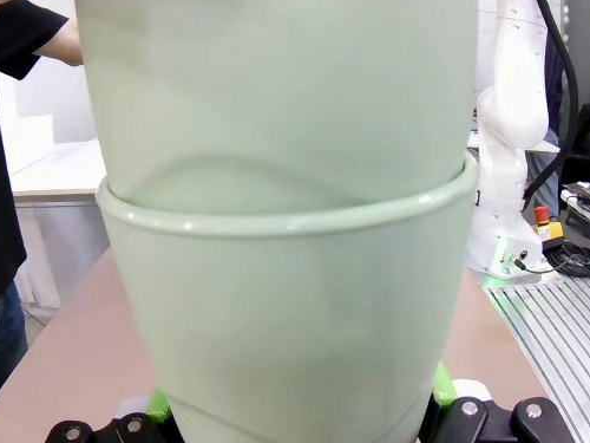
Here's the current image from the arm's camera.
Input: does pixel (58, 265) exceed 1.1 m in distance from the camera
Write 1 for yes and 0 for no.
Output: 1
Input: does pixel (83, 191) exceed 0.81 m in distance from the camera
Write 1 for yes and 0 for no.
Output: 1
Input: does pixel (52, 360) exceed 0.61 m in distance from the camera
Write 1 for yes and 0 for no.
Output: 0
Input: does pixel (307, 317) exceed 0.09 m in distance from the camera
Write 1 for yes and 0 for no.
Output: 0
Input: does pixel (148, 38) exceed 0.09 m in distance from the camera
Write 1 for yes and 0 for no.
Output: 0
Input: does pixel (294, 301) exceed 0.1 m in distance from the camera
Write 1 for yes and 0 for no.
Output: 0
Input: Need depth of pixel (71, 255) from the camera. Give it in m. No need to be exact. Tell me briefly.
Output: 2.10 m.
